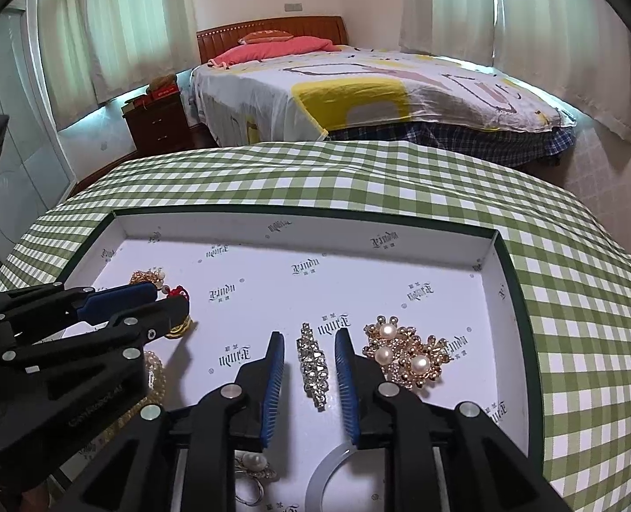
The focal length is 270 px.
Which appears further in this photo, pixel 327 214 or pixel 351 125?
pixel 351 125

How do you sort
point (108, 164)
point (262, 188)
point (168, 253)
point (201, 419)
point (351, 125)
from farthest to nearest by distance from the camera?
point (108, 164) > point (351, 125) > point (262, 188) > point (168, 253) > point (201, 419)

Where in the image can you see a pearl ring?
(251, 464)

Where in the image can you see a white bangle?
(330, 485)

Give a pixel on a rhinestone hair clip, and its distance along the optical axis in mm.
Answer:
[312,370], 129 mm

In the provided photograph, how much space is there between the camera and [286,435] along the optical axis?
10.6 cm

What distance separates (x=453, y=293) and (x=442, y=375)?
5.7 cm

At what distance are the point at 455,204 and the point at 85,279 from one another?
1.109 feet

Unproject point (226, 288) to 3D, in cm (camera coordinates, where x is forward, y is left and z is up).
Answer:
(17.2, 5.9, -2.1)

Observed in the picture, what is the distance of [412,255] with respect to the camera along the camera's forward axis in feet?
0.570

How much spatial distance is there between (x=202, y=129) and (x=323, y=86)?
1.968 metres

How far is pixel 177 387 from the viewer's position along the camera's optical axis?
12.4 cm

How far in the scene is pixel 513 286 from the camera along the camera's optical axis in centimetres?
12.0

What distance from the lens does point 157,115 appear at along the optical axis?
4.983 feet

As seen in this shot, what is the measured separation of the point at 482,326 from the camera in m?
0.137

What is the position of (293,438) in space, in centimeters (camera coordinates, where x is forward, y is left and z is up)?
(10.5, 1.0, -8.5)

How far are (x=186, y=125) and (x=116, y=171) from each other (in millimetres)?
1582

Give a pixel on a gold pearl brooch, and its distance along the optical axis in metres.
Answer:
[404, 358], 0.119 metres

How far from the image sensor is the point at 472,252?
16.0 centimetres

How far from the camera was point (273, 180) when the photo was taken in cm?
25.4
